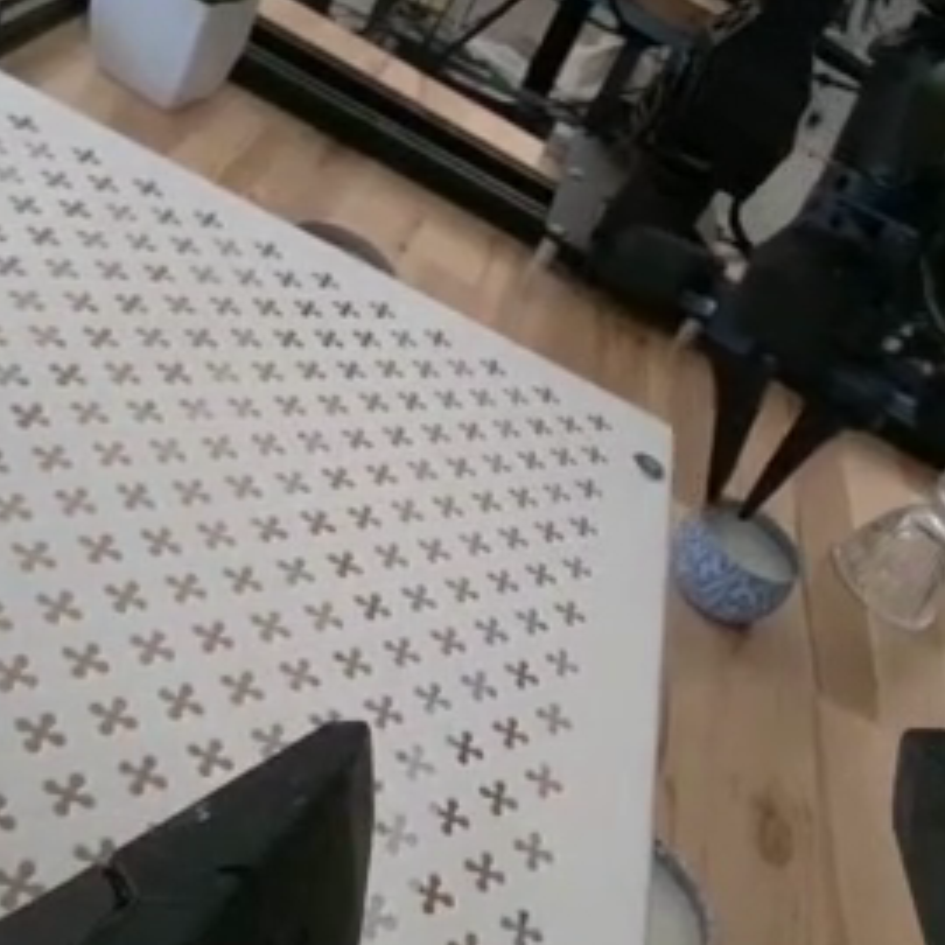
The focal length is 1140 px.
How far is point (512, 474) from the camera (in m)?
0.27
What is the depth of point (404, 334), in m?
0.29
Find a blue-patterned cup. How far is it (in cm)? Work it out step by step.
Position in the image: (736, 568)
Edge pixels: (689, 519), (778, 608)
Size in pixels = sqrt((778 - 689)^2 + (608 - 519)^2) = 126 px
True size: about 6.0 cm
Depth = focal length * true size / size in pixels = 1140 * 6.0 / 126 = 54.3 cm
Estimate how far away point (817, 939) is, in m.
0.44
